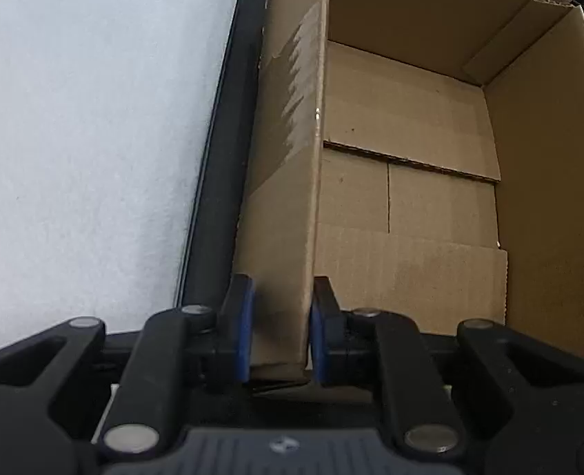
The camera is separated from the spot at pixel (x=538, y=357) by 8.4 cm.
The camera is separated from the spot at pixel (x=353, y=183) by 24.9 cm.
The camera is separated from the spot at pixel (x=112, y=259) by 21.8 cm.
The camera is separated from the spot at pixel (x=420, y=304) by 23.8 cm.
